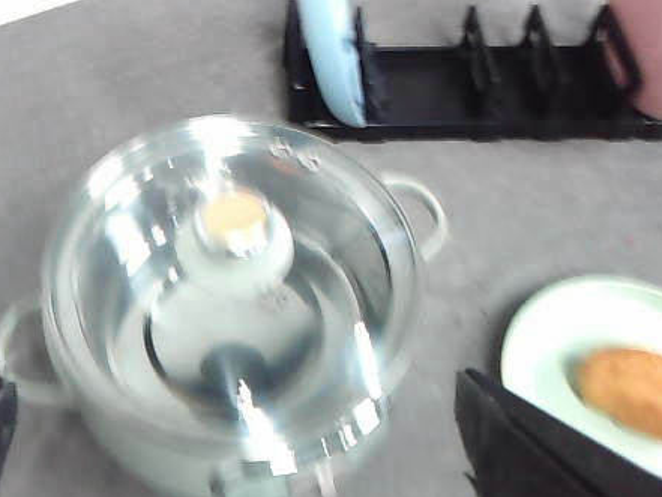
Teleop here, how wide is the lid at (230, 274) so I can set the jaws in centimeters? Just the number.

23

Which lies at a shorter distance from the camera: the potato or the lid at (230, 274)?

lid

